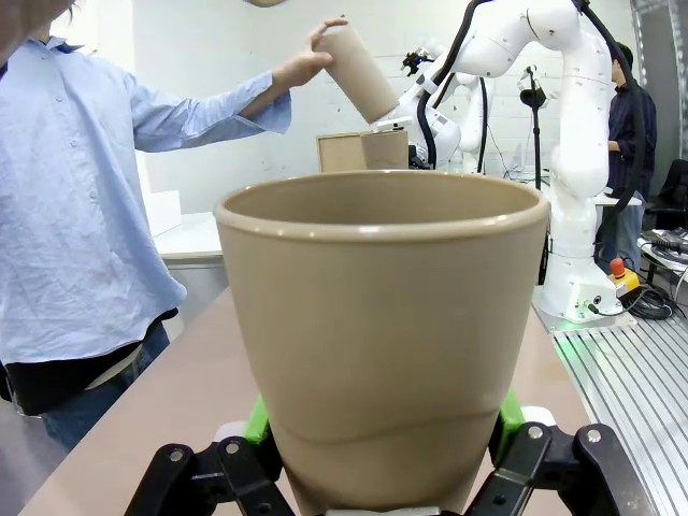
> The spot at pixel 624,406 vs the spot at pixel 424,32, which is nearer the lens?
the spot at pixel 624,406
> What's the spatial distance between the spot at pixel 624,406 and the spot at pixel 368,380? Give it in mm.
675 mm
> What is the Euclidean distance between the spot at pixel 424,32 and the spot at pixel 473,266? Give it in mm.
3511 mm
